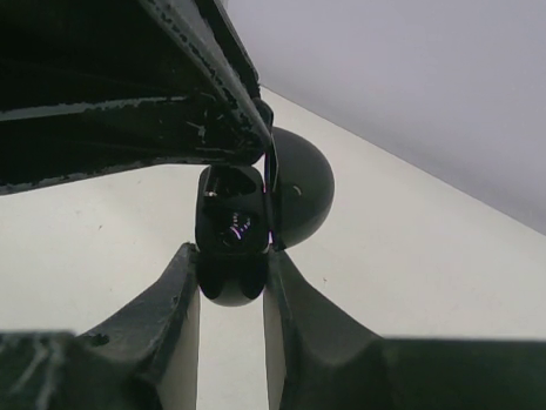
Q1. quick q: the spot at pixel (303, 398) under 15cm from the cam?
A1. Yes

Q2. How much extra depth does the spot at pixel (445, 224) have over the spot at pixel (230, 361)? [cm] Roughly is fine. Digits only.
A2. 20

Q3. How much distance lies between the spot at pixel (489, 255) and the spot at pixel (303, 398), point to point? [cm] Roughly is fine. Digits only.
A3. 52

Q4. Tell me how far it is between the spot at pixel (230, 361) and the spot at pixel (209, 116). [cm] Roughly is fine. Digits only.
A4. 30

